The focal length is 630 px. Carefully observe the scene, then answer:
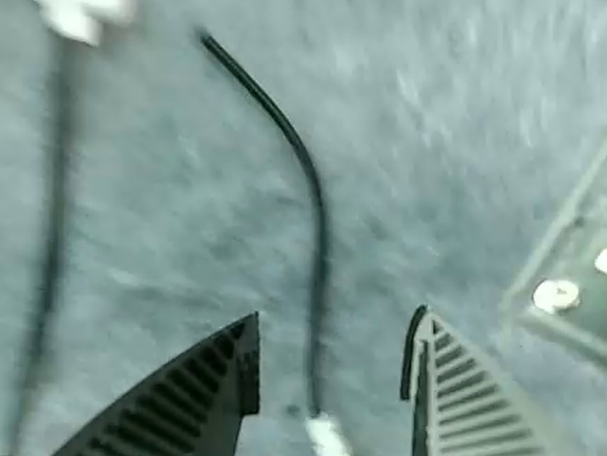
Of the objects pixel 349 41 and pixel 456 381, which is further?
pixel 349 41

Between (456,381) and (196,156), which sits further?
(196,156)

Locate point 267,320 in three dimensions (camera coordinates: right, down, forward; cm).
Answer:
(-1.1, 2.8, 19.0)

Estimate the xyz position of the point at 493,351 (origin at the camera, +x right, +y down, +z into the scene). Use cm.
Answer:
(5.8, 3.7, 19.5)

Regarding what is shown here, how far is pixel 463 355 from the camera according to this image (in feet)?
0.37

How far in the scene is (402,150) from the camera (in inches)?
7.13

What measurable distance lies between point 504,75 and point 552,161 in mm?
28

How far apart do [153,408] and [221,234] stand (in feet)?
0.30

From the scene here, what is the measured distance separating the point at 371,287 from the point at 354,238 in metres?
0.02

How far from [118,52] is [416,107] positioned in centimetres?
8.5

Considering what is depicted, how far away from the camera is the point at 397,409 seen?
196 mm

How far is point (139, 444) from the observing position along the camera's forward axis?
0.09 m

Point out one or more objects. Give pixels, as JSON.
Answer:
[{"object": "black cable", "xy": [317, 191]}]

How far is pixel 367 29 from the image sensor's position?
0.18 m

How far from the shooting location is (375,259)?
0.19 metres

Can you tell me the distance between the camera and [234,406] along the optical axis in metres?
0.12

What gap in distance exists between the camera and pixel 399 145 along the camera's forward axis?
181 millimetres
